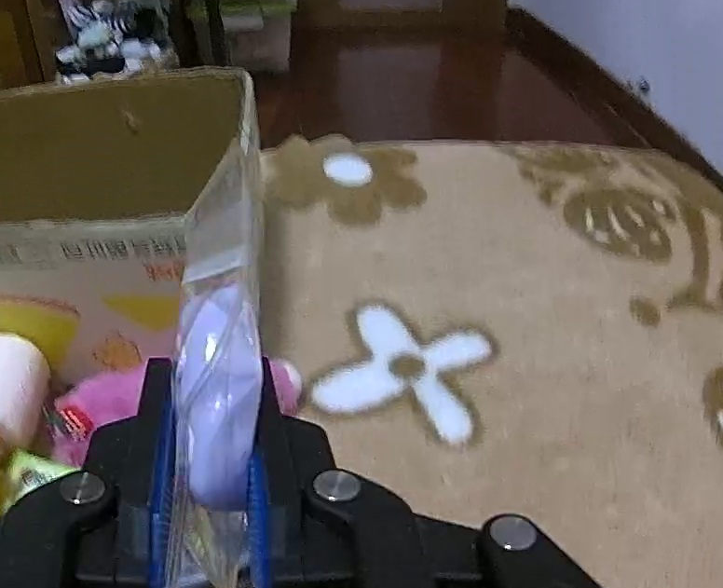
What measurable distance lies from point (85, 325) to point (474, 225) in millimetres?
255

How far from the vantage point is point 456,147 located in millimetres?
453

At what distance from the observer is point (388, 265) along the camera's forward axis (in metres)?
0.355

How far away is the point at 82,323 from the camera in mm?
241

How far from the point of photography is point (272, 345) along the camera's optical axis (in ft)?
1.012

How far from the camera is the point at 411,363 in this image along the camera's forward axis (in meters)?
0.303

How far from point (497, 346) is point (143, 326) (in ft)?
0.605

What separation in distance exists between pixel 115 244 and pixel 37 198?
191mm

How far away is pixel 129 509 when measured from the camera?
2.76 inches

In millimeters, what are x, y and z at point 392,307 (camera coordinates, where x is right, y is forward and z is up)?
(18, 330, -8)

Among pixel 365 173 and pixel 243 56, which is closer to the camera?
pixel 365 173

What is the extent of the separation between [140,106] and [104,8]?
115.4cm

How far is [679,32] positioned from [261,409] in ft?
5.025

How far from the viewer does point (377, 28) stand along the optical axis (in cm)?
192.6

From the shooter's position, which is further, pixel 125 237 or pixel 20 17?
pixel 20 17

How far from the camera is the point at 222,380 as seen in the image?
0.089 metres

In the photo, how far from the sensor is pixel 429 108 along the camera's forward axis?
152.1 centimetres

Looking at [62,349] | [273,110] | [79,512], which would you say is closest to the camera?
[79,512]

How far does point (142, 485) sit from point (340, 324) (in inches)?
9.76

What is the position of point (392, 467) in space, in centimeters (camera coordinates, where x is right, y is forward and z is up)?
(1.7, 26.1, -8.0)

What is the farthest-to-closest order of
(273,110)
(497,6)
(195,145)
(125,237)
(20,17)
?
(497,6) → (273,110) → (20,17) → (195,145) → (125,237)

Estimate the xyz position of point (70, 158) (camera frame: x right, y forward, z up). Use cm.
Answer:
(-18.6, 33.0, 8.7)

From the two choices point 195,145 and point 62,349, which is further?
point 195,145
